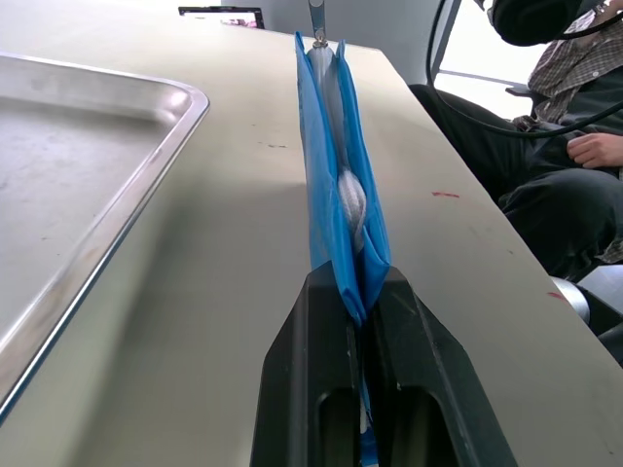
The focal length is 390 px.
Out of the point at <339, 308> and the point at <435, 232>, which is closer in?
the point at <339, 308>
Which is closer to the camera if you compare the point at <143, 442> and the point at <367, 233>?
the point at <367, 233>
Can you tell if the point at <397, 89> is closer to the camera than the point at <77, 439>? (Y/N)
N
